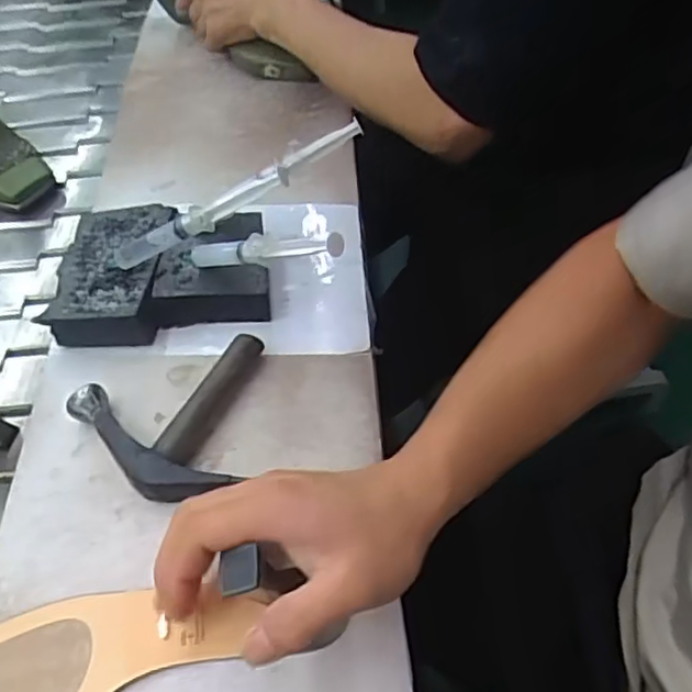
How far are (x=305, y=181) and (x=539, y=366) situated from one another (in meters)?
0.302

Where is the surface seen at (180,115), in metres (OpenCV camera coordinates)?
(-0.171, -0.239, 0.707)

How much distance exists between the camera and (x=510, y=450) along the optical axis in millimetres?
413

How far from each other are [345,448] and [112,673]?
189 mm

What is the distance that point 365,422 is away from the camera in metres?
0.473

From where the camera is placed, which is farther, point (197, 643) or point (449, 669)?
point (449, 669)

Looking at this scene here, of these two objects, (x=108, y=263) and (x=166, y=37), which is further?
(x=166, y=37)

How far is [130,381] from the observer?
0.508 meters

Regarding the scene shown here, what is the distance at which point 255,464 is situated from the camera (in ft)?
1.474

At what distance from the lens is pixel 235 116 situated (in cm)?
70.4

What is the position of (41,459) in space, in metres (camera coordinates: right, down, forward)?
(-0.211, 0.079, 0.473)

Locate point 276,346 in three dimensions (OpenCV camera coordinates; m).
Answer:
(-0.056, 0.000, 0.549)

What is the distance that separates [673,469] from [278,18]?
56.0 cm

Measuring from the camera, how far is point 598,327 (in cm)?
42.1

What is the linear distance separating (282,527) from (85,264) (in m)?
0.309

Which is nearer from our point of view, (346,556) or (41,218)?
(346,556)

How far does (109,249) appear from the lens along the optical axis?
0.555 metres

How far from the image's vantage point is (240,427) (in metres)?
0.475

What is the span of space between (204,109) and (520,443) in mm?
491

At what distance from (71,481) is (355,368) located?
0.688 ft

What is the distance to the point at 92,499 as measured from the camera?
44.9 centimetres

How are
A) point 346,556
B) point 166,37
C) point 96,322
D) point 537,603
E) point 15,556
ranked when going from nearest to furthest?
point 346,556, point 15,556, point 96,322, point 537,603, point 166,37

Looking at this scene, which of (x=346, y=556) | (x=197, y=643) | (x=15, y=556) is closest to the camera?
(x=346, y=556)
